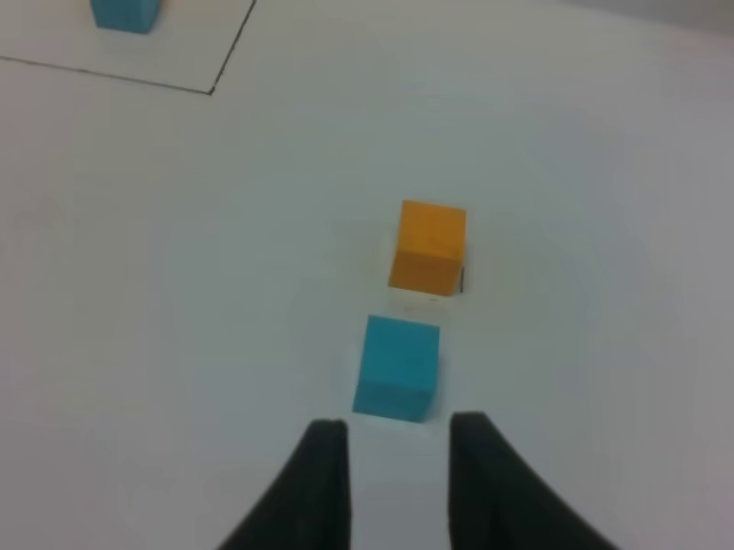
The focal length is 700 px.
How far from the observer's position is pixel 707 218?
506mm

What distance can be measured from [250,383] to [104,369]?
7.7cm

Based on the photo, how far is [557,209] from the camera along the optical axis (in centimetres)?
49.3

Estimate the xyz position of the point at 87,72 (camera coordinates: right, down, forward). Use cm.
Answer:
(-20.6, -14.9, 51.5)

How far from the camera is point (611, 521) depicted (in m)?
0.359

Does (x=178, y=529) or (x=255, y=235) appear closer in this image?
(x=178, y=529)

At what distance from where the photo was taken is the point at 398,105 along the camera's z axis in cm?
53.8

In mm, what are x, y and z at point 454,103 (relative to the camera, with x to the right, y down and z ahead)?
(67, -135, 549)

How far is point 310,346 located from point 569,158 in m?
0.257

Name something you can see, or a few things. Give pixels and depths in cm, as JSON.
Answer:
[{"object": "light blue cube", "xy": [396, 368], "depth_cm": 36.1}, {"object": "orange cube", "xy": [429, 248], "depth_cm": 40.9}]

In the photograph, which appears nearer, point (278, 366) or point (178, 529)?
point (178, 529)

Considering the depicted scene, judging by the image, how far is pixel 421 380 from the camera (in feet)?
1.176

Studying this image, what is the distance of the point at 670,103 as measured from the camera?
582 millimetres

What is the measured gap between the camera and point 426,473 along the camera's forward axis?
36.4cm

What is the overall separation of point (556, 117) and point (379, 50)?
154 mm

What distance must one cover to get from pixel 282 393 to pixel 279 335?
0.123 ft

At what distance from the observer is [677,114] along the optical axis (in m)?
0.575

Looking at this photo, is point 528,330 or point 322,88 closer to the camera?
point 528,330
